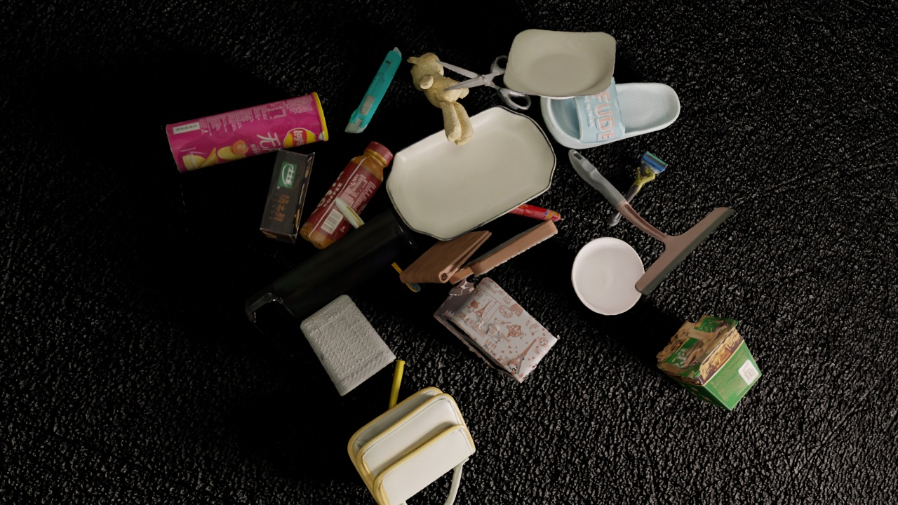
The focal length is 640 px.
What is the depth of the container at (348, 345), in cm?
90.6
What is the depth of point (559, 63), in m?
0.984
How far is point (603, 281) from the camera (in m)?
0.968
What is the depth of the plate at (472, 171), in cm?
97.9
